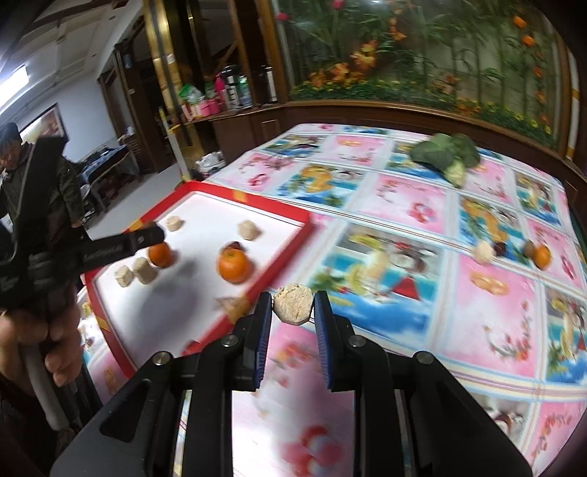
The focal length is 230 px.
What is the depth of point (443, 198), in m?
0.279
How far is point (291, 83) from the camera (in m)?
1.200
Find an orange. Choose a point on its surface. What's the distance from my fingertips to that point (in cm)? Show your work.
Where the fingertips would meet: pixel (292, 304), depth ≈ 12.9 cm
Orange: pixel (233, 265), depth ≈ 21.2 cm
Forward = object depth - fingertip depth = 21.2 - 12.9 = 8.3 cm
Right of the fingertips ≈ -5.6 cm
Down from the fingertips ≈ -1.4 cm
Straight-line distance = √(forward² + right² + down²) = √(8.3² + (-5.6)² + (-1.4)²) = 10.1 cm
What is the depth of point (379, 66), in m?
0.864
